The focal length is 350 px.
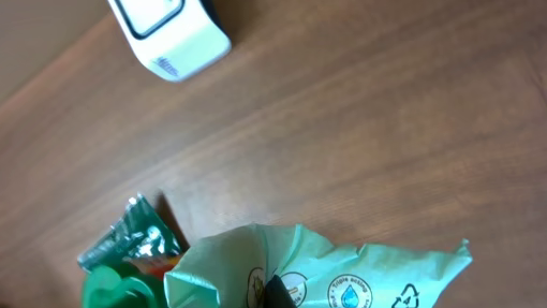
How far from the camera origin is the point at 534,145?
266 mm

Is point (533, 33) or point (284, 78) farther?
point (284, 78)

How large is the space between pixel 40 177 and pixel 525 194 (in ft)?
1.915

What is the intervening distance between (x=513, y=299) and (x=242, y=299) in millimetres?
265

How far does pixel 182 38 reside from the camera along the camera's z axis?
13.38 inches

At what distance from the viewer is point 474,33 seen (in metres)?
0.290

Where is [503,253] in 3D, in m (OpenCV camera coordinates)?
(0.169, 0.074, 0.266)

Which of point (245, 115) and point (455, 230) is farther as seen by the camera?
point (245, 115)

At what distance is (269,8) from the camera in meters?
0.368

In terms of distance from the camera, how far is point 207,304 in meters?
0.073

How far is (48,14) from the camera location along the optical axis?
1.431ft

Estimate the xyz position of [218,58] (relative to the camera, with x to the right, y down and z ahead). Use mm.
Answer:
(-62, -106, 385)

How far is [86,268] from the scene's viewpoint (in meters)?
0.414

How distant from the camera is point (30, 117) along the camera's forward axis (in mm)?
522

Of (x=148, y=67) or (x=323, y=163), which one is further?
(x=148, y=67)

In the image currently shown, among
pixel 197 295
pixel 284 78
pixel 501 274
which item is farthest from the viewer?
pixel 284 78

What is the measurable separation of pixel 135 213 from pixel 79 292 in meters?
0.162

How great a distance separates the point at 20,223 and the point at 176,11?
425mm

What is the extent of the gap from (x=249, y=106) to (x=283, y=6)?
107 mm

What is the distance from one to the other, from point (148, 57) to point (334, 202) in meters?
0.236

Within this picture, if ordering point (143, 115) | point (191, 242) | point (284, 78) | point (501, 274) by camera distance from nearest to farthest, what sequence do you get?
point (501, 274)
point (284, 78)
point (191, 242)
point (143, 115)

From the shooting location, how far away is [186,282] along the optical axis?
77 millimetres

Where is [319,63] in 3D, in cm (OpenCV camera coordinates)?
(4.3, -8.6, 33.9)
